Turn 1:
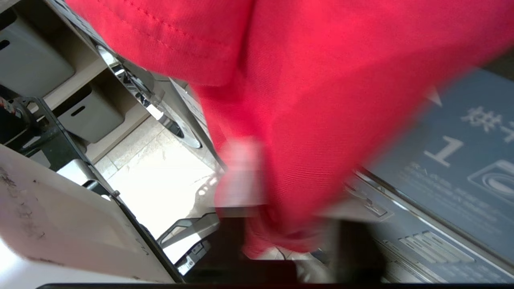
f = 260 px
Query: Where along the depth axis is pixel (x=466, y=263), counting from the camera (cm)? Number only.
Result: 15
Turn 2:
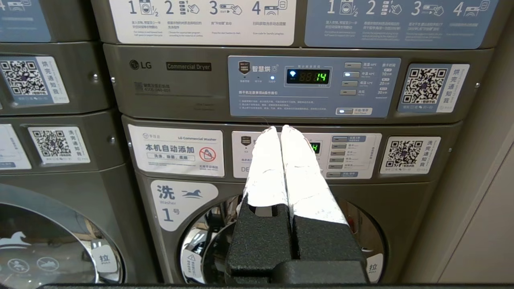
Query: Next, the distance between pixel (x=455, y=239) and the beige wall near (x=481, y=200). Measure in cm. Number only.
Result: 12
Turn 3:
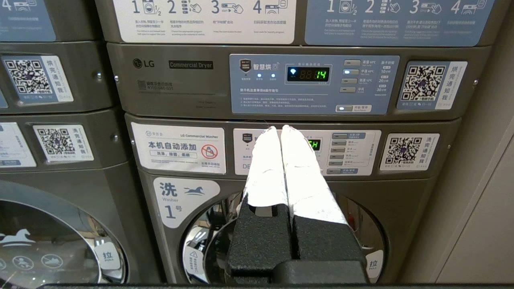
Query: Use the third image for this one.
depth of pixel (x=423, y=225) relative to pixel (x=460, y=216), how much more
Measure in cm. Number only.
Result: 10
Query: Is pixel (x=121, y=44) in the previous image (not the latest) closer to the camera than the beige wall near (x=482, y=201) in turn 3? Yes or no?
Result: yes
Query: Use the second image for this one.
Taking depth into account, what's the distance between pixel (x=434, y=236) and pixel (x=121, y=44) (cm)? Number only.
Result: 80
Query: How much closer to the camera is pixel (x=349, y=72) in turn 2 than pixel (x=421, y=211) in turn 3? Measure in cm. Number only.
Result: 18
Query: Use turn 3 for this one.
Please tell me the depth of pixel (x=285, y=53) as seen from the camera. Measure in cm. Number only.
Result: 41
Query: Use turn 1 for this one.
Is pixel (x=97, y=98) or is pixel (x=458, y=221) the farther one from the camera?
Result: pixel (x=97, y=98)
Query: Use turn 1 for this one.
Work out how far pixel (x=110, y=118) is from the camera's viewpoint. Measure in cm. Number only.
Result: 140
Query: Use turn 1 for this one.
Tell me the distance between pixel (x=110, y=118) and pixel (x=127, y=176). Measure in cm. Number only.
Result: 33
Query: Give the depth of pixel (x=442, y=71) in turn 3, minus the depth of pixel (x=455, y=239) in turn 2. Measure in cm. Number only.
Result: -16
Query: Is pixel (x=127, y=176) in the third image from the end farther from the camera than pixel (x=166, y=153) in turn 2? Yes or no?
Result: yes
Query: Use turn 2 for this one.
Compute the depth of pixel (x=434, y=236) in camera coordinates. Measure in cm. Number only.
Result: 65
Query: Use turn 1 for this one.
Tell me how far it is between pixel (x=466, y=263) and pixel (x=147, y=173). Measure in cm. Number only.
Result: 145
